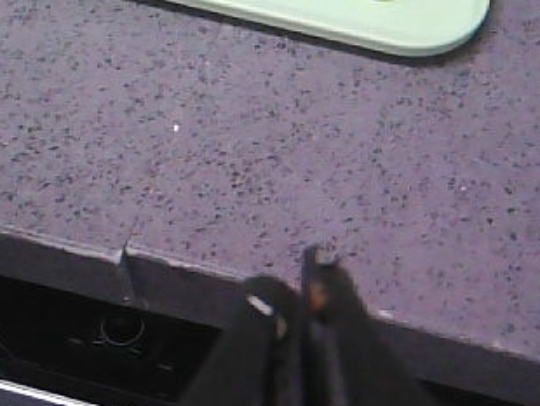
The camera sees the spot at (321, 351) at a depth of 9.5 centimeters.
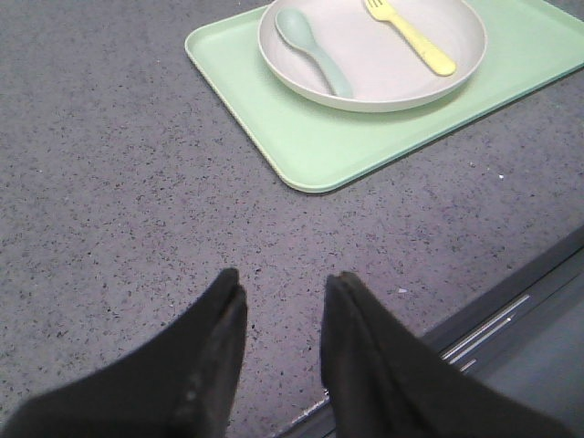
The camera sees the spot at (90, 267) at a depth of 32.8 centimeters.
